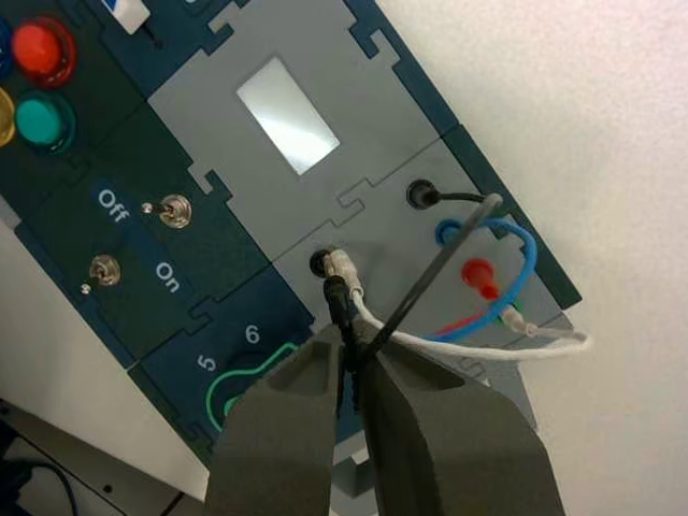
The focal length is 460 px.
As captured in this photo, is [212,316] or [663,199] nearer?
[212,316]

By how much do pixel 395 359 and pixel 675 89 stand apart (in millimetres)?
265

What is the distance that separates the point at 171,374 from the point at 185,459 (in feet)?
0.486

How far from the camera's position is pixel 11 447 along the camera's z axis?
457 mm

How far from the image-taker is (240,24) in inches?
7.90

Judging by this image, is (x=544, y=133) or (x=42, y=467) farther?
(x=42, y=467)

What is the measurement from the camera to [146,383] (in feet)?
0.811

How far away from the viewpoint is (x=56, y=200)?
22.9cm

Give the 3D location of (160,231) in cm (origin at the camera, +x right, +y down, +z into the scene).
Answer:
(-9.3, -1.3, 22.7)

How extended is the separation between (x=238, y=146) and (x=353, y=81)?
61mm

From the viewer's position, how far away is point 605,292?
29.5 centimetres

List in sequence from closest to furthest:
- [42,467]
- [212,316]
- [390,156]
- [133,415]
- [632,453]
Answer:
[390,156]
[212,316]
[632,453]
[133,415]
[42,467]

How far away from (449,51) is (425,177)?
11.2cm

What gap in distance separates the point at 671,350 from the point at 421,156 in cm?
22.2

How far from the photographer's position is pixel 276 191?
0.216 meters

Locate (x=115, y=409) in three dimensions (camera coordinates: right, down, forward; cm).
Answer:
(-18.0, 11.9, 35.1)

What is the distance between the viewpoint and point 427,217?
8.31 inches

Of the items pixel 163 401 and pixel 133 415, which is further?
pixel 133 415

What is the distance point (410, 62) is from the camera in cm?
19.7

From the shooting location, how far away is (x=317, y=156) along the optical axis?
0.211m

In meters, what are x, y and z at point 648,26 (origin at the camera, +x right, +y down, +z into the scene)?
(0.168, -0.129, 0.260)

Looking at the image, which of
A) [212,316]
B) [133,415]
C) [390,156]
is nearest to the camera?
[390,156]

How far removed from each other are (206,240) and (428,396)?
0.543 ft
